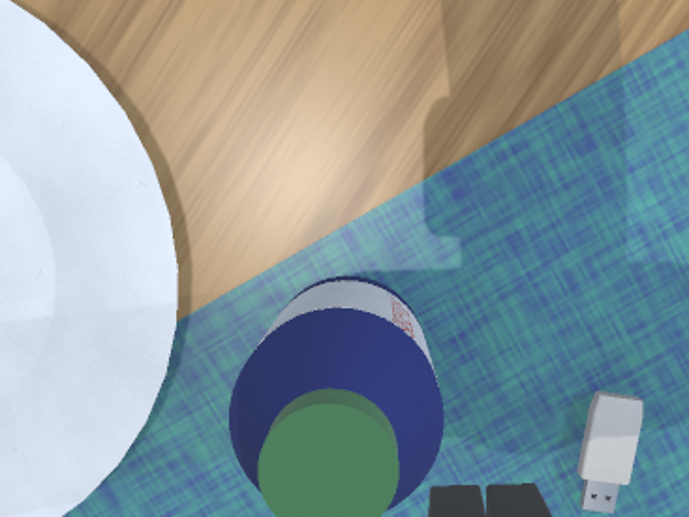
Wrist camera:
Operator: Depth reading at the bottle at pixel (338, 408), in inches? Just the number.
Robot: 6.9
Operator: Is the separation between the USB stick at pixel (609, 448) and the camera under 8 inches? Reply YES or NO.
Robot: NO
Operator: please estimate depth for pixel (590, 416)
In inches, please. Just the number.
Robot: 11.6
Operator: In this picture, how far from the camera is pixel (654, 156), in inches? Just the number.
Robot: 11.4
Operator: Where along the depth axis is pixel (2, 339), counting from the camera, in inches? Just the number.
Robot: 11.9
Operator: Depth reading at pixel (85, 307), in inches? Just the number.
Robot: 11.6
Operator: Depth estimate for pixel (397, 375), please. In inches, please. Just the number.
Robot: 7.9
